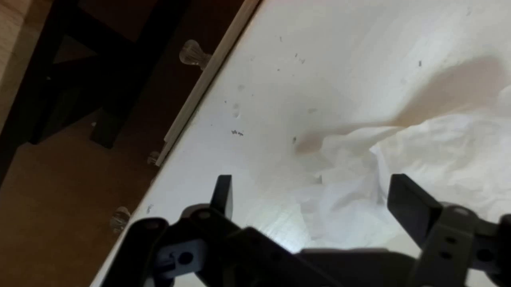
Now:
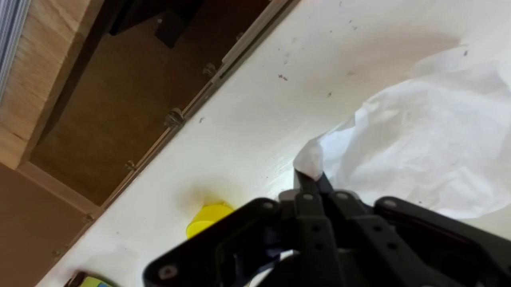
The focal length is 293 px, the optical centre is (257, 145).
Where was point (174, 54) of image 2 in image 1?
[114, 153]
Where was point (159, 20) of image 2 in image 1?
[93, 123]
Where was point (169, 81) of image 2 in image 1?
[113, 182]
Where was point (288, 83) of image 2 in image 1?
[244, 138]
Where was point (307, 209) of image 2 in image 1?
on the gripper
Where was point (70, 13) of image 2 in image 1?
out of view
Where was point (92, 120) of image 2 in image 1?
[25, 250]
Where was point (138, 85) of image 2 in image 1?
[78, 195]
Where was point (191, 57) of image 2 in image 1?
[134, 153]
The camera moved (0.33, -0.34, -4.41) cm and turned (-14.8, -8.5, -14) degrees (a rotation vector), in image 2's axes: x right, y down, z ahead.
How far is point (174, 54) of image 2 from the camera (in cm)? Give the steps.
In image 1: (114, 153)
Lens distortion: small
Corrected for the turn = (114, 153) rotated by (14.8, 8.5, 14) degrees = (171, 49)
Shift in y = 49 − 54 = -5 px, too small to triangulate
Depth by eye ≈ 118.6 cm
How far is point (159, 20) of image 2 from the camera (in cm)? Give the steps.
In image 1: (93, 123)
Lens distortion: small
Corrected for the turn = (93, 123) rotated by (14.8, 8.5, 14) degrees = (156, 14)
Shift in y = 14 − 20 = -6 px, too small to triangulate
Depth by eye ≈ 111.3 cm
